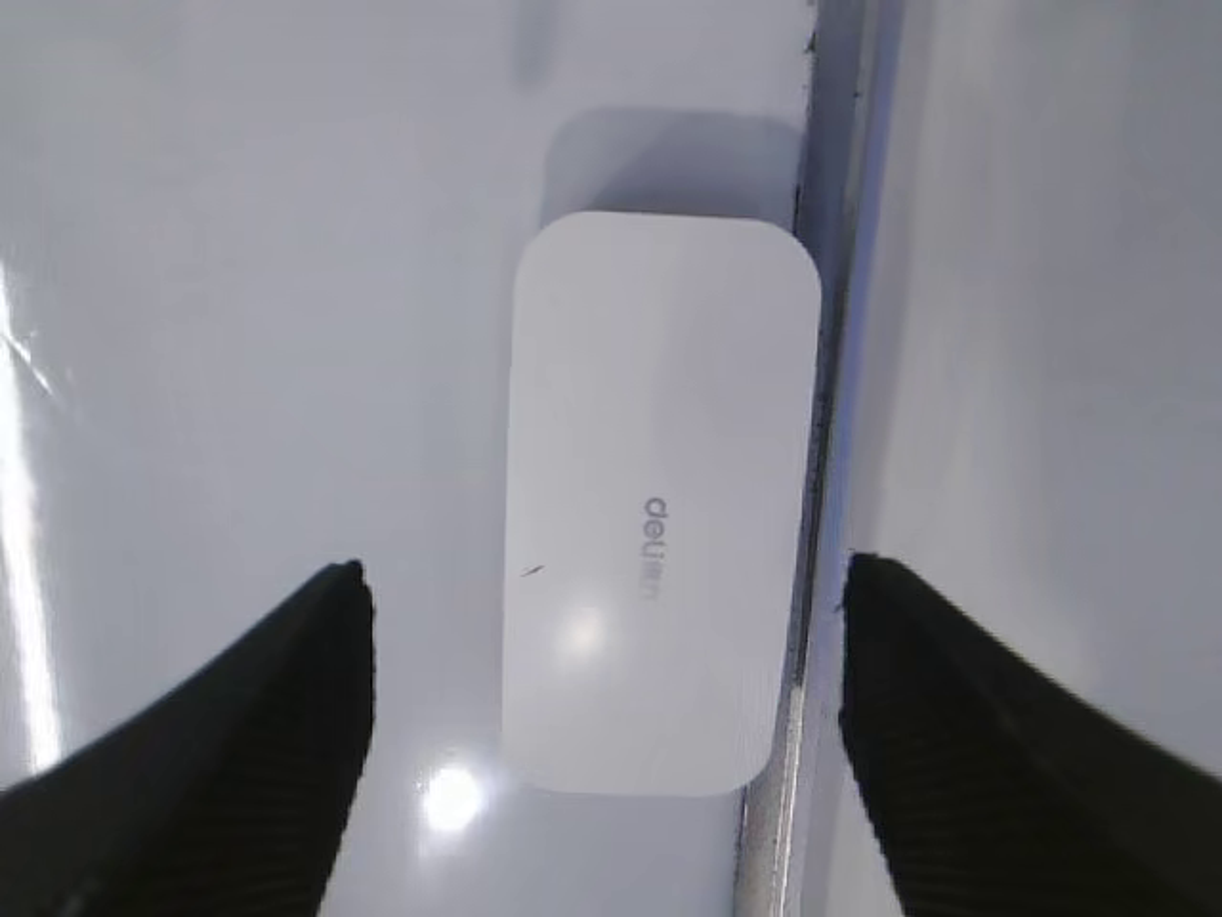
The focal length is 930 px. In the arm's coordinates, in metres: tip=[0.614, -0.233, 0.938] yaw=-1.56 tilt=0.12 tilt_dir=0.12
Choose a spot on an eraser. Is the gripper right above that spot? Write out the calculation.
Eraser: at (659, 501)
Where the gripper would land: (603, 443)
Offset right in the picture ~ 0.012 m
Offset up in the picture ~ -0.012 m
Picture right, in the arm's axes = (cos(yaw), sin(yaw)) = (cos(-1.56), sin(-1.56)) = (0.011, -1.000)
Picture up, in the arm's axes = (-sin(yaw), cos(yaw)) = (1.000, 0.011)
Move = offset right * picture right + offset up * picture up = 0.012 * (0.011, -1.000) + (-0.012) * (1.000, 0.011) = (-0.012, -0.012) m
Target = tip + move = (0.614, -0.233) + (-0.012, -0.012) = (0.602, -0.245) m
Distance to move = sqrt((-0.012)**2 + (-0.012)**2) = 0.017 m
Lined up (within 0.02 m)? 0.017 < 0.02, so yes
